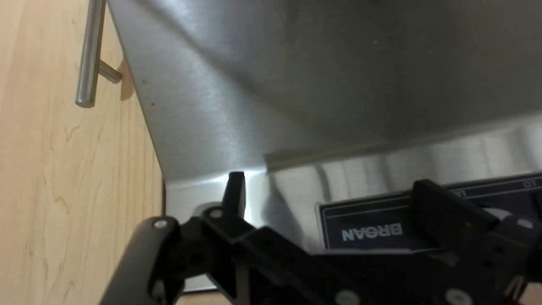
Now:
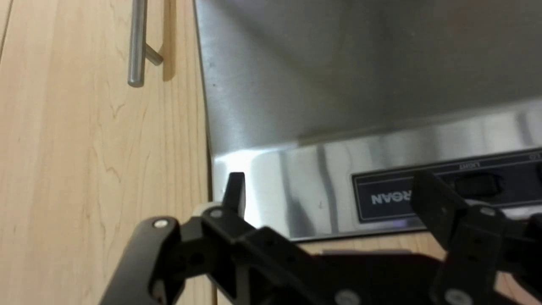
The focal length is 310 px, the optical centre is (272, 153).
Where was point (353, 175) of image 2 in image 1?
[321, 206]
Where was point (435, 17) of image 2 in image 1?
[401, 21]
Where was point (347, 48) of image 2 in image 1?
[301, 61]
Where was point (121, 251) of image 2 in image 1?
[63, 295]
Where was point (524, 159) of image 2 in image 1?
[518, 187]
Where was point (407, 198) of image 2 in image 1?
[383, 234]
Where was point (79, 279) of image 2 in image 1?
out of view
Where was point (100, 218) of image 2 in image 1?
[43, 255]
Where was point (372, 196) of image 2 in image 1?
[343, 232]
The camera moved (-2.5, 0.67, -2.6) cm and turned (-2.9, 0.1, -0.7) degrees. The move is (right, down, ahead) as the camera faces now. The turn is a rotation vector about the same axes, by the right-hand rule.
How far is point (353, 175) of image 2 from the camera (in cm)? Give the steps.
Same point in image 1: (321, 206)
Lens distortion: small
Without the rotation = (321, 206) rotated by (2.9, -0.1, 0.7) degrees = (320, 191)
Disparity in x = 320 - 353 = -33 px
Pixels from centre = 320 - 272 = 48 px
Depth = (focal length * move right - pixels from centre * move ahead) / disparity = (310 * (-2.5) - 48 * (-2.6)) / (-33) = (-775 - (-124.8)) / (-33) = -650.2 / (-33) = 19.7 cm
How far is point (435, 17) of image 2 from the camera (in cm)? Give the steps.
Same point in image 1: (401, 21)
Lens distortion: small
Without the rotation = (401, 21) rotated by (2.9, -0.1, 0.7) degrees = (405, 4)
Disparity in x = 405 - 435 = -30 px
Pixels from centre = 405 - 272 = 133 px
Depth = (focal length * move right - pixels from centre * move ahead) / disparity = (310 * (-2.5) - 133 * (-2.6)) / (-30) = (-775 - (-345.8)) / (-30) = -429.2 / (-30) = 14.3 cm
